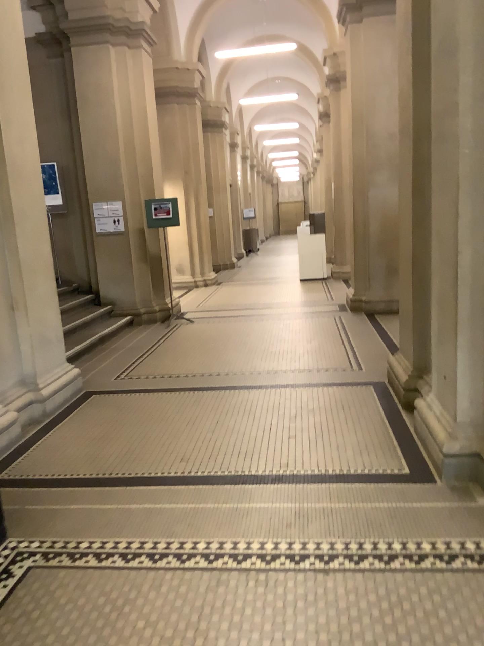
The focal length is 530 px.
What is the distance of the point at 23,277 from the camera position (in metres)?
4.13

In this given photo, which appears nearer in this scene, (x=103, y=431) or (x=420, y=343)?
(x=420, y=343)

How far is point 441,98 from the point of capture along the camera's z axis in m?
2.74

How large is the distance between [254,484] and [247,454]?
392 mm

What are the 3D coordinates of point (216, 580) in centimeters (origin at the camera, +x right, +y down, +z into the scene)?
(-11, 107, 220)

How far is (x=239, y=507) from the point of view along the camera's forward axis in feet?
9.04

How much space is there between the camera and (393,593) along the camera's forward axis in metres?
2.07

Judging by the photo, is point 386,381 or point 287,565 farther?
point 386,381

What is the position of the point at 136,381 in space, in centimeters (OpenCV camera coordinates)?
(-99, 56, 496)

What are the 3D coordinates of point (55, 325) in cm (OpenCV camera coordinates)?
(-160, 4, 457)

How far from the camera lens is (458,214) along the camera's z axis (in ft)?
8.68

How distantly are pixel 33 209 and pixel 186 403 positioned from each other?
1.95 meters

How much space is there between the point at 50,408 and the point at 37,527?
1713 mm

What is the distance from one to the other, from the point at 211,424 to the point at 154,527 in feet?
4.38

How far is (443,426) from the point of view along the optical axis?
296cm

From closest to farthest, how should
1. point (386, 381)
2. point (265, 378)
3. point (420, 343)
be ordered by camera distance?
1. point (420, 343)
2. point (386, 381)
3. point (265, 378)

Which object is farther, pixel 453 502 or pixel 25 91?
pixel 25 91

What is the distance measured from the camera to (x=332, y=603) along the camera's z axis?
2033mm

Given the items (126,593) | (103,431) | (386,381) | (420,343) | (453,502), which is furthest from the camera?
(386,381)

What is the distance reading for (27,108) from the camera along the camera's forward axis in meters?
4.10

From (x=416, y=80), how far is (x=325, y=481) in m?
2.67

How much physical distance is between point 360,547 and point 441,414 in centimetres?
102

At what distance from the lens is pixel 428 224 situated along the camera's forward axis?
3.42m
